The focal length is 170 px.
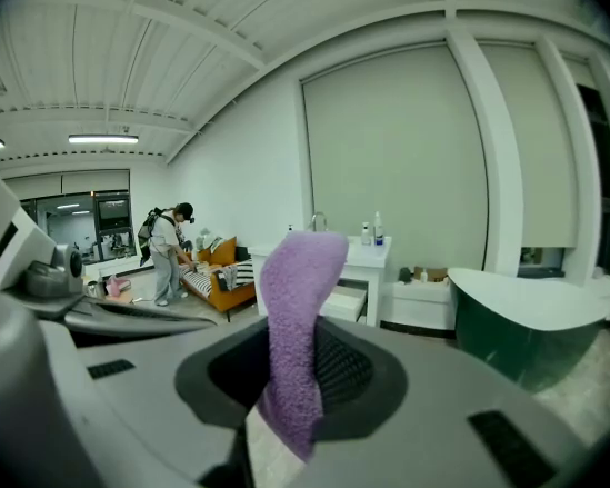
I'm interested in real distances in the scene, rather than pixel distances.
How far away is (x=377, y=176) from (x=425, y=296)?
1.050m

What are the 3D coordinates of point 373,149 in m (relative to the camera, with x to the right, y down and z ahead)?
(0.611, -0.814, 1.285)

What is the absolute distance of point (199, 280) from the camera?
5.594 feet

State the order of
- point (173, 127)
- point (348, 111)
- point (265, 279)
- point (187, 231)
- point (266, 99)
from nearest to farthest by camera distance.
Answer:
point (265, 279)
point (348, 111)
point (266, 99)
point (173, 127)
point (187, 231)

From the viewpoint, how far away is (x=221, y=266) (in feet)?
6.467

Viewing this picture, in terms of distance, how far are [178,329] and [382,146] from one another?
1639 mm

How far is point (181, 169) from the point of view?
9.716ft

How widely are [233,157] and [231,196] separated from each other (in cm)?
53.2

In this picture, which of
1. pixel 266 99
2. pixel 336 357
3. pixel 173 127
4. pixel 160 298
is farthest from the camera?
pixel 173 127

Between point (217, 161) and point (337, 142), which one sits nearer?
point (337, 142)

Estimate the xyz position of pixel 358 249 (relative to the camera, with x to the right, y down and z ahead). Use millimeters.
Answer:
(365, 40, 1130)

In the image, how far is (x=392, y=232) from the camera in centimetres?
136.4

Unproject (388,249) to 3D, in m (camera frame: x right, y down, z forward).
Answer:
(0.514, 0.039, 0.987)

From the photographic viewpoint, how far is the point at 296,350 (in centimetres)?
8.7

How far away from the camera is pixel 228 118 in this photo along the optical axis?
191.6 cm

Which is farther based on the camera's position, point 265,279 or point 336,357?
point 265,279

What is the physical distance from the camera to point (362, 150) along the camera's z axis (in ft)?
4.376

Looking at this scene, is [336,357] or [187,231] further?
[187,231]

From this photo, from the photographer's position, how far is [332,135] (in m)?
1.429

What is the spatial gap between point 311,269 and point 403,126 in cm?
164.0

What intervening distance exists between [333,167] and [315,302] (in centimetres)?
162.1

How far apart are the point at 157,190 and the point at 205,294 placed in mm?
3566

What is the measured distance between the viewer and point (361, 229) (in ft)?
4.916
